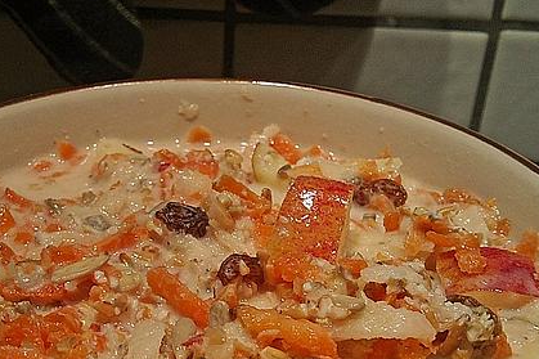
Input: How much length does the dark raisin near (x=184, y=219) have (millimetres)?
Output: 12mm
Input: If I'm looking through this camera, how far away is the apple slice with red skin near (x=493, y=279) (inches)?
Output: 11.6in
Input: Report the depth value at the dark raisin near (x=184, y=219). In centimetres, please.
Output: 30.6cm
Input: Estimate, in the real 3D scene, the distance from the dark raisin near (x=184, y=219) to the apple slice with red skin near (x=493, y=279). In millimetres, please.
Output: 69mm
